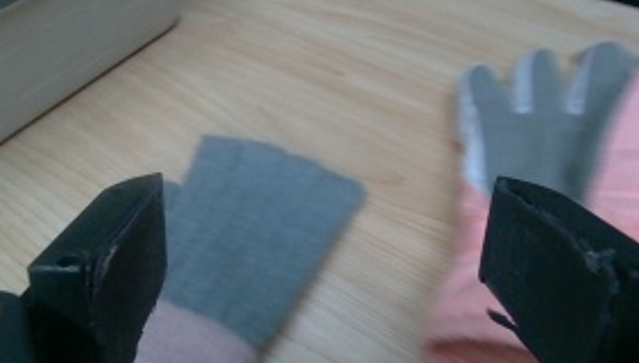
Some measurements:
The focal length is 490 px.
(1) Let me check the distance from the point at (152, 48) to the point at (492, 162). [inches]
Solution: 9.3
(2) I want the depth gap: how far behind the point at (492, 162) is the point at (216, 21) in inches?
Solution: 5.1
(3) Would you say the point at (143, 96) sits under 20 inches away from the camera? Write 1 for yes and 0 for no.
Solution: 1
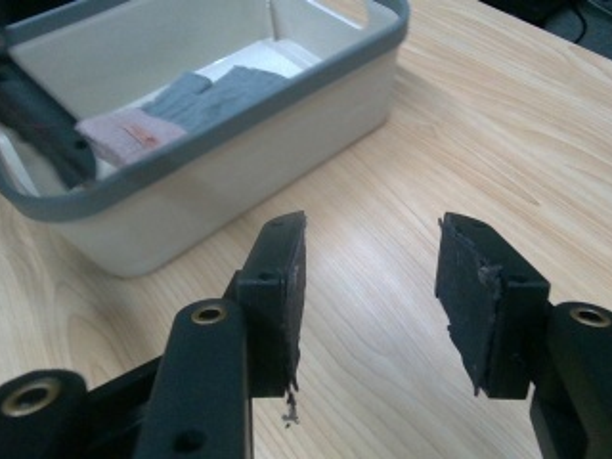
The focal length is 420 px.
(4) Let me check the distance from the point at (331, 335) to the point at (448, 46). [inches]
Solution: 12.2
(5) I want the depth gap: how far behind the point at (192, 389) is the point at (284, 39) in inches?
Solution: 14.2
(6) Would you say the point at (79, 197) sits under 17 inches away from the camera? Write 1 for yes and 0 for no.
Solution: 1
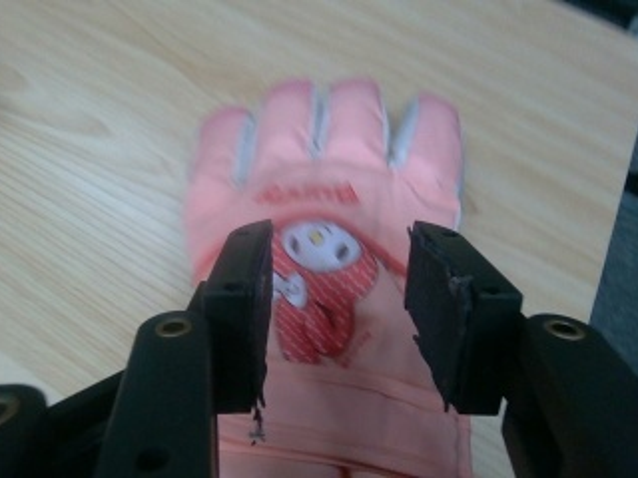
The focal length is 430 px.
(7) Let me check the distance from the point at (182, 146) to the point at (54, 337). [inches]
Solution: 3.8
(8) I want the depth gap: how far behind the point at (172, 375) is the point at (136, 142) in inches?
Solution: 5.3
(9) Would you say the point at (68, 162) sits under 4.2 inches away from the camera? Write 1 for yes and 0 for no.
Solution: 0
